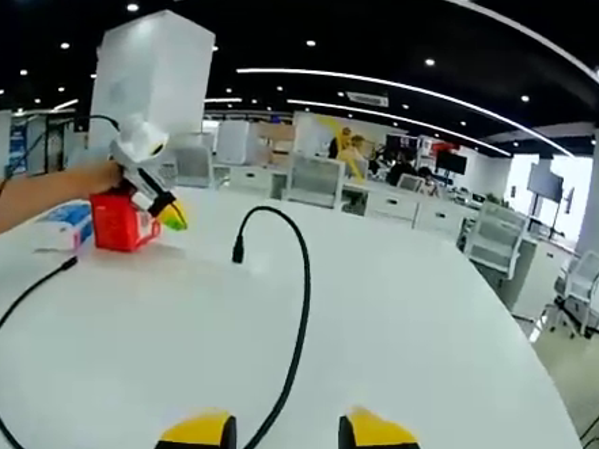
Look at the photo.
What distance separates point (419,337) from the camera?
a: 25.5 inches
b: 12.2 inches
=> b
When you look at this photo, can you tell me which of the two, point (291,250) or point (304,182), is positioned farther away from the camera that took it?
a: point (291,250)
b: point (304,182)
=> b
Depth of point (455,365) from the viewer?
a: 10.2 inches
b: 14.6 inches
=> a
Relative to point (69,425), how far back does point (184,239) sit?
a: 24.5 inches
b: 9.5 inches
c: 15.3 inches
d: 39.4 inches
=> c
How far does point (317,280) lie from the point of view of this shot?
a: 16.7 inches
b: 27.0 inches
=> a
